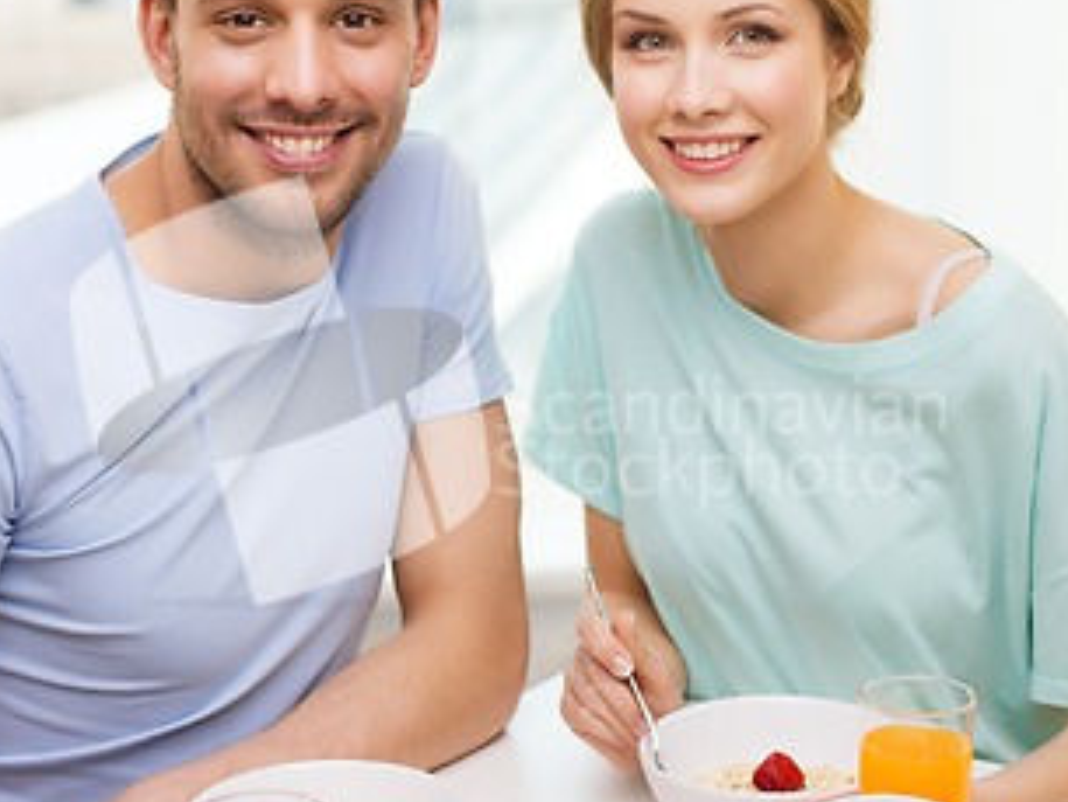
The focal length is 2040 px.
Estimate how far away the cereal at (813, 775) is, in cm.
132.6
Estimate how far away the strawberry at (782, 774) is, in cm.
125.6
